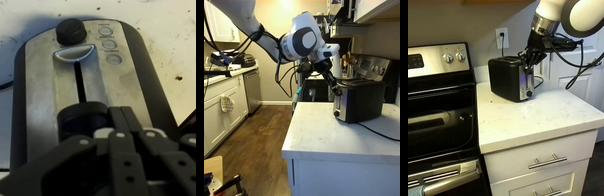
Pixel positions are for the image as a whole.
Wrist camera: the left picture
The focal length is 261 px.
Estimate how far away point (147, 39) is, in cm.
30.8
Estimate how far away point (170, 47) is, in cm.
32.1
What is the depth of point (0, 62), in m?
0.310
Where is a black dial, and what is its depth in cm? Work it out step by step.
Pixel: (71, 31)
Edge pixels: (56, 34), (85, 28)
Apparent size = sqrt((85 - 56)^2 + (34 - 28)^2) = 30 px
Actual size ≈ 2.7 cm
Depth = focal length * actual size / apparent size = 261 * 2.7 / 30 = 23.5 cm
